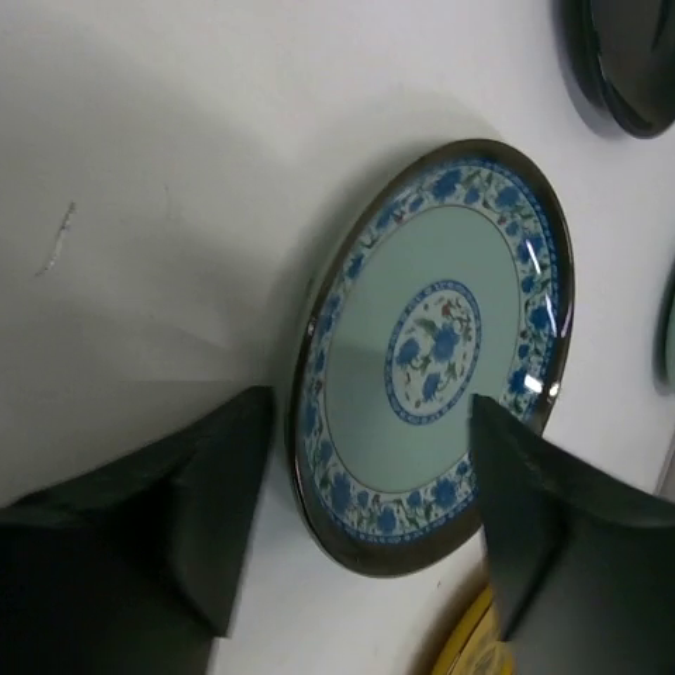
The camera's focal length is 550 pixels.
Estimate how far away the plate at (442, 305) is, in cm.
17.7
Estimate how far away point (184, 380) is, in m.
0.13
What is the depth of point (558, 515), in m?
0.07
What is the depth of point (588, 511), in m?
0.07
